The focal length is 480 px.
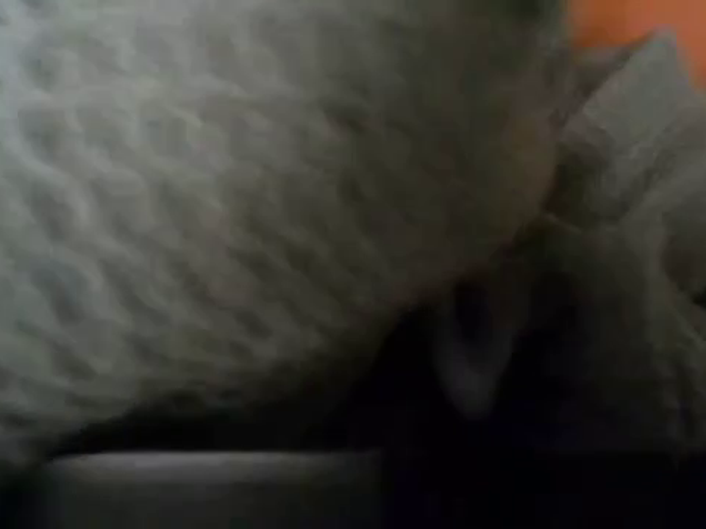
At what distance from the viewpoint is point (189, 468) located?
3.6cm

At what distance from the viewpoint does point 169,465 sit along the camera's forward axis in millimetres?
36

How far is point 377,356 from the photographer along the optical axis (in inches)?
3.06

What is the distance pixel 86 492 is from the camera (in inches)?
1.49

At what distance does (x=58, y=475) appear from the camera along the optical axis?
0.038m

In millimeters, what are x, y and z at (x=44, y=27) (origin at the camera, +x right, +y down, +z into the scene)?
(-37, -29, 61)

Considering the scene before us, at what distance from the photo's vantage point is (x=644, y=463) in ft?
0.120

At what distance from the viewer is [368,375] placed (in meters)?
0.078

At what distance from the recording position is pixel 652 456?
0.119 feet

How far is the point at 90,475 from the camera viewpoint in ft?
0.122
